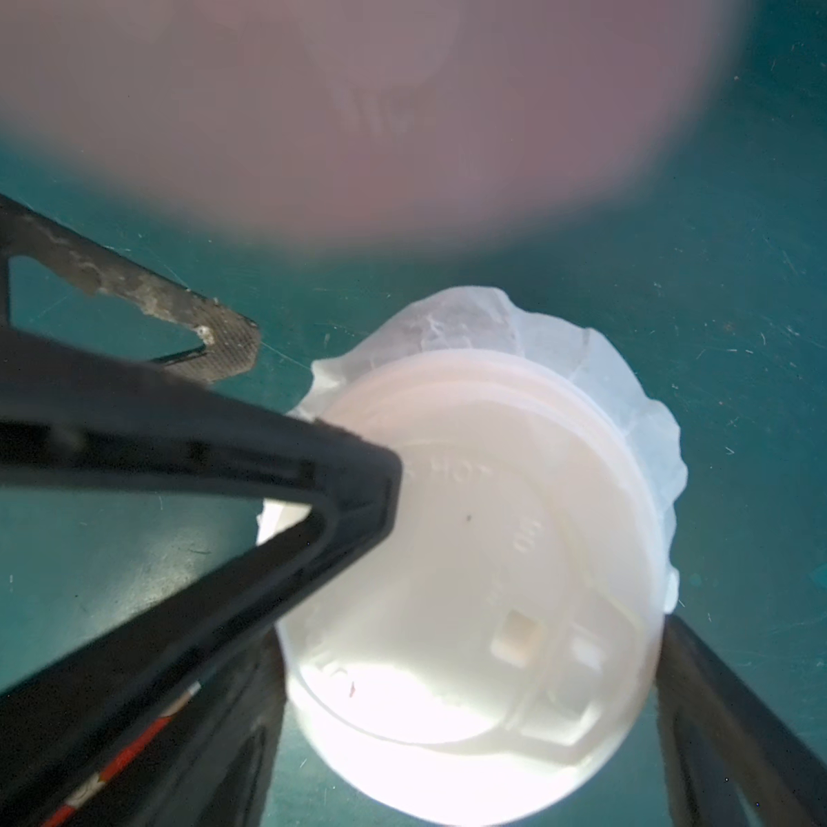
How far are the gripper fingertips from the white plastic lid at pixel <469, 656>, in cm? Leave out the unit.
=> 0.8
